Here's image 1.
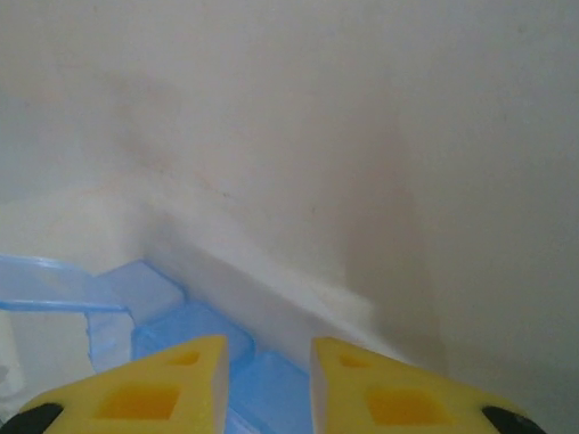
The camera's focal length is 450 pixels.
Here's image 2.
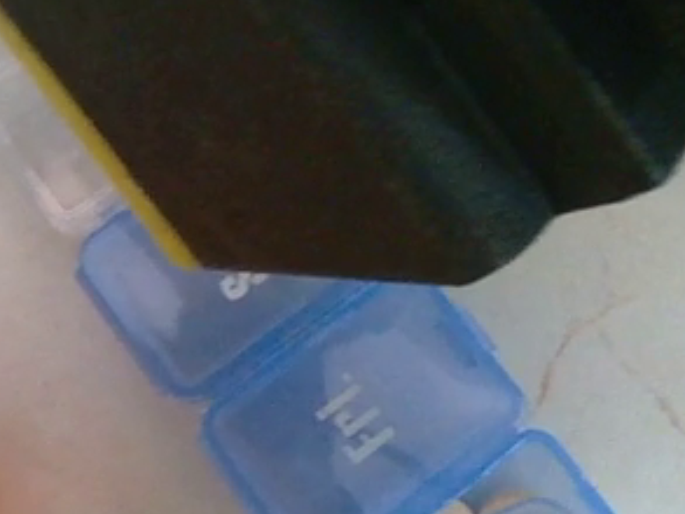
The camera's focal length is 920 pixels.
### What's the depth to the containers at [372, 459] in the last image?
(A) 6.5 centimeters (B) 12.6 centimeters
B

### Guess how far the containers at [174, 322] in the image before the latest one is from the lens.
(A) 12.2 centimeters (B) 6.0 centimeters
A

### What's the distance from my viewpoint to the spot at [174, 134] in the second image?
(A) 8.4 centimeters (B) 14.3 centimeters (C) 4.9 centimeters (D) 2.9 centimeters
A

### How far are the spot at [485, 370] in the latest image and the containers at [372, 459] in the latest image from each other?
2.0 centimeters.

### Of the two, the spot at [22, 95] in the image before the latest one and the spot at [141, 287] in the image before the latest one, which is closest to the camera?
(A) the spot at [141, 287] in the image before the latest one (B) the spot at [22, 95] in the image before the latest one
A

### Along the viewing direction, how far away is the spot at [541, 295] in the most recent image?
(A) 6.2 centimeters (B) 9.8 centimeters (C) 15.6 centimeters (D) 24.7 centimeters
C

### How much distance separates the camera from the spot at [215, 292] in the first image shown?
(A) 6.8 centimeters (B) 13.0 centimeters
B

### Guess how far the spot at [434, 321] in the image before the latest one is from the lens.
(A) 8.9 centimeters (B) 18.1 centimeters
A

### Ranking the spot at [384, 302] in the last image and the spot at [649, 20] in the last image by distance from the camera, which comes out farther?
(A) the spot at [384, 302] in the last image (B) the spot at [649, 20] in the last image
A

